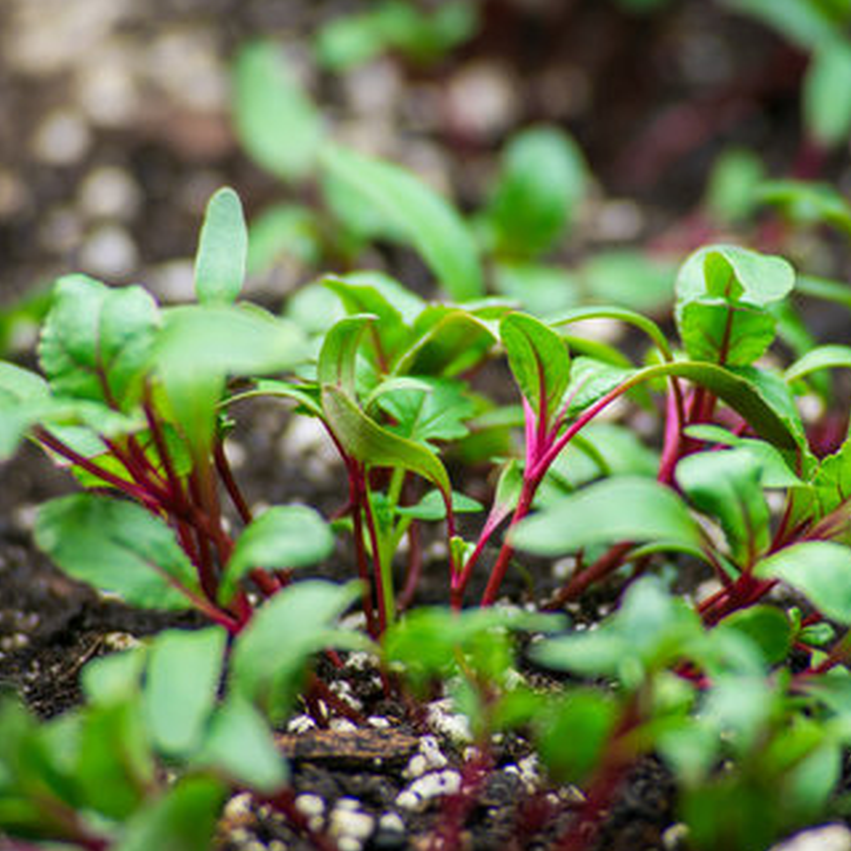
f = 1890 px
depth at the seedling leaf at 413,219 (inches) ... 11.9
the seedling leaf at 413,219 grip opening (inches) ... 0.4
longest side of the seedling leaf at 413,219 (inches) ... 1.3
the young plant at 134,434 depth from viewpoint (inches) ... 9.2
